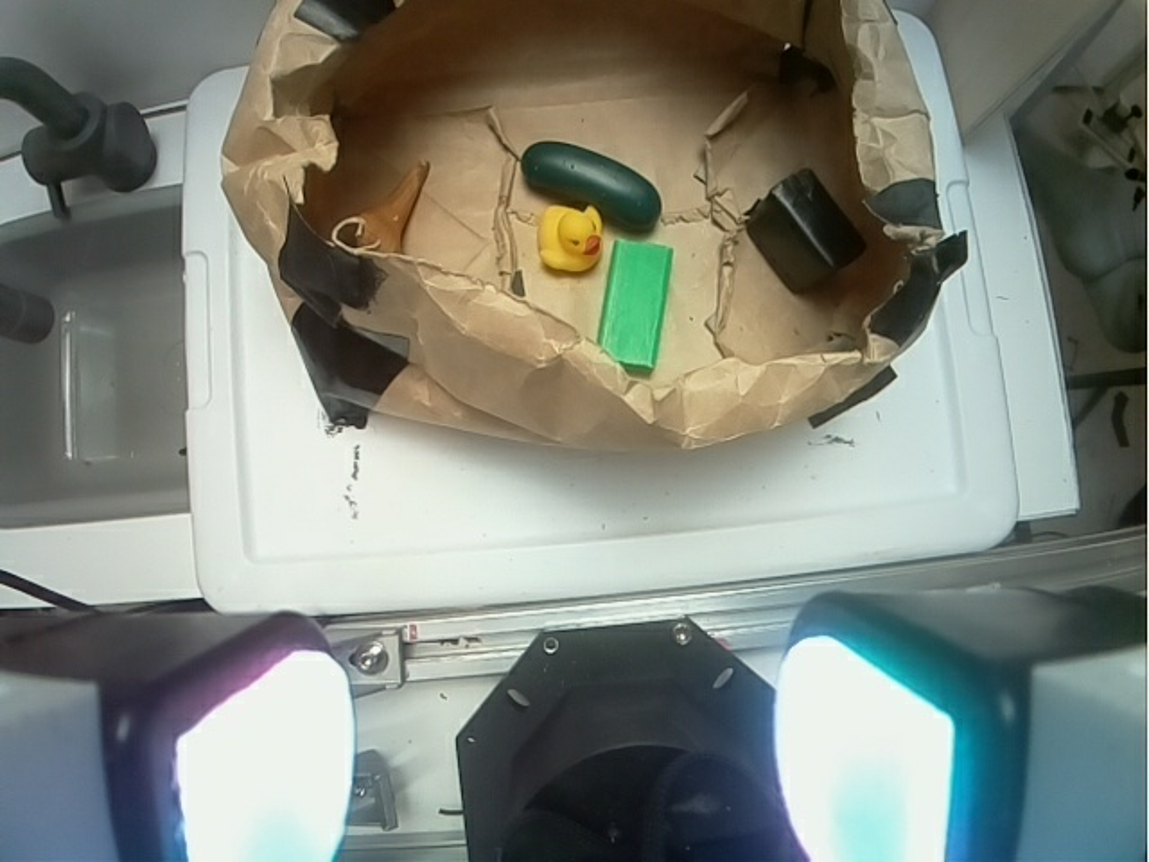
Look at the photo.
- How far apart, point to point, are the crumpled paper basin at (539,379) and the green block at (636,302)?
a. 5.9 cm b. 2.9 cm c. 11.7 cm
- c
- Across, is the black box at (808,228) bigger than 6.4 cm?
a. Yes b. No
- b
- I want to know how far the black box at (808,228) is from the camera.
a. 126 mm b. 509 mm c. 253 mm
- c
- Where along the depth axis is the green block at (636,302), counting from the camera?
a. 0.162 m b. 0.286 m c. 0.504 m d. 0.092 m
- b
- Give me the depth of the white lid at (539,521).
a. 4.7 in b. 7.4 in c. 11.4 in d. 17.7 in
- c
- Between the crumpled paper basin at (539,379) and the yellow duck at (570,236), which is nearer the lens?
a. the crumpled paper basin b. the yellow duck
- a
